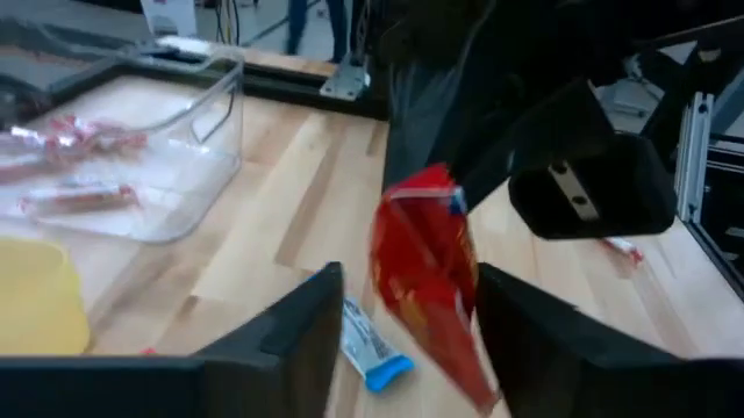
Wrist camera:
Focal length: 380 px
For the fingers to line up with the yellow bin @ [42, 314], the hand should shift 17 cm left.
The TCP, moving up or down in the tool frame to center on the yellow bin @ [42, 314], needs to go 5 cm down.
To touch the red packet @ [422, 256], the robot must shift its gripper 0 cm right, 2 cm up and 2 cm back.
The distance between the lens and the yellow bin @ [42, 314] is 18 cm.
